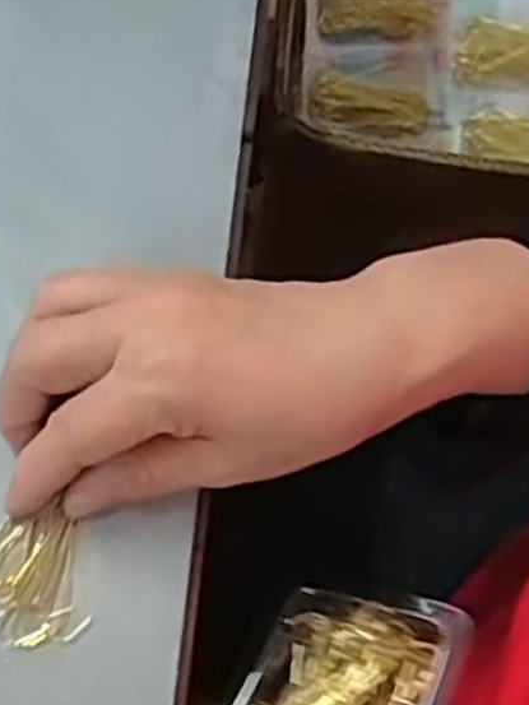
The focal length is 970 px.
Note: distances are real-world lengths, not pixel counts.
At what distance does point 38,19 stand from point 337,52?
0.310 m

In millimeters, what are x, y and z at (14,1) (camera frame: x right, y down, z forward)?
(-102, -140, 410)

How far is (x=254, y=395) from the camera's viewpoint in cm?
29.4

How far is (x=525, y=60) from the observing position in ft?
2.208

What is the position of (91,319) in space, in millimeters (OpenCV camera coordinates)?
(-54, -10, 304)

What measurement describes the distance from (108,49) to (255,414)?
0.195 meters

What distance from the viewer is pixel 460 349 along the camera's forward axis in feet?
1.035

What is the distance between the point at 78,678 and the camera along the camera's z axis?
1.026ft

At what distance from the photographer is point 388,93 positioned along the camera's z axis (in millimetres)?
664

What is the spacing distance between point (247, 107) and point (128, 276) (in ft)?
0.377

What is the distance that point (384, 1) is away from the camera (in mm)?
696

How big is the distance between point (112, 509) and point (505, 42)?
0.470 meters

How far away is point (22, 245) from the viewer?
375 millimetres

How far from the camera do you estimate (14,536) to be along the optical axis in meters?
0.326

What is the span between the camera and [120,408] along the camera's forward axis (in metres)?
0.294

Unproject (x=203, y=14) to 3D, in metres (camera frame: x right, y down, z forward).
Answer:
(-0.026, -0.135, 0.416)
